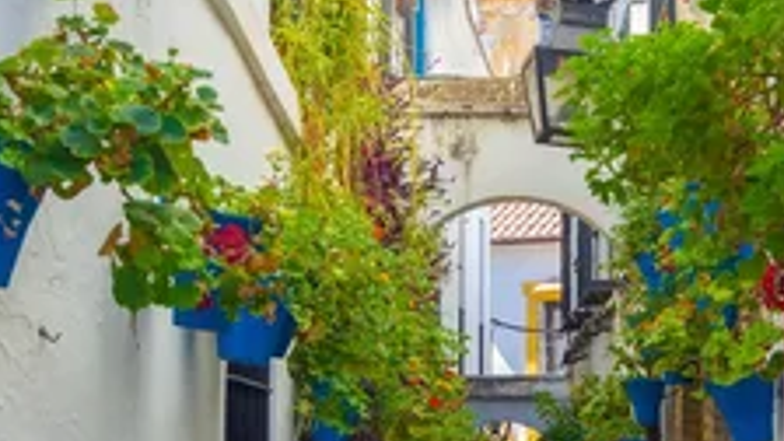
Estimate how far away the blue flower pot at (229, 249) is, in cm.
503.5
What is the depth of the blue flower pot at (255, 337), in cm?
536.3
